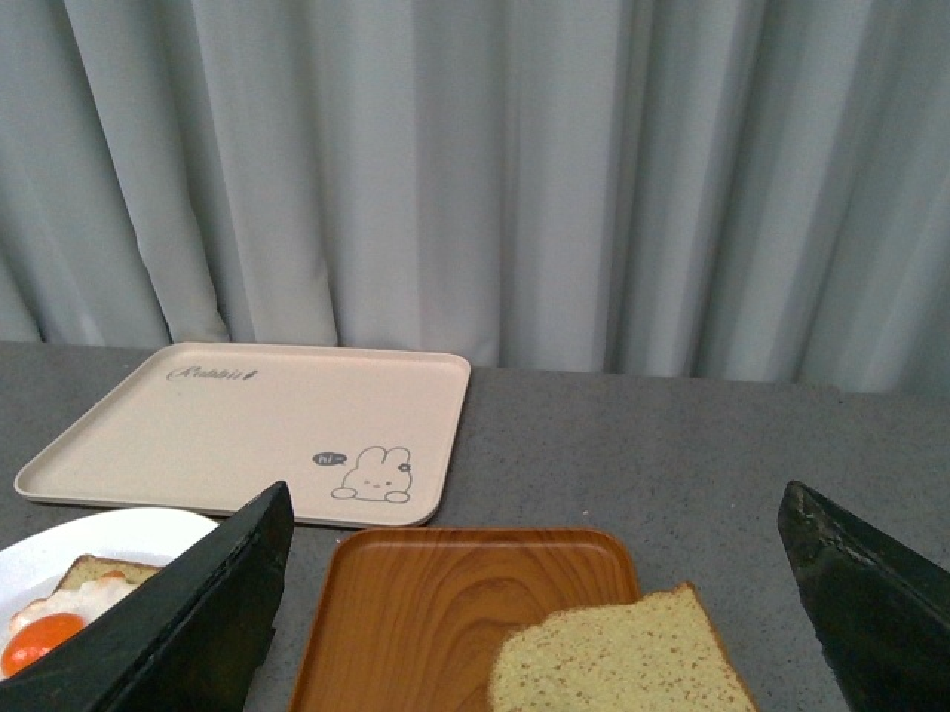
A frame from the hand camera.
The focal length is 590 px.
Aligning the claw with the orange tray near column 432, row 608 in the gripper's frame takes 4 centimeters left and 28 centimeters down.
Counting only the direction the gripper points, the orange tray near column 432, row 608 is ahead of the jaw tips by 19 centimeters.
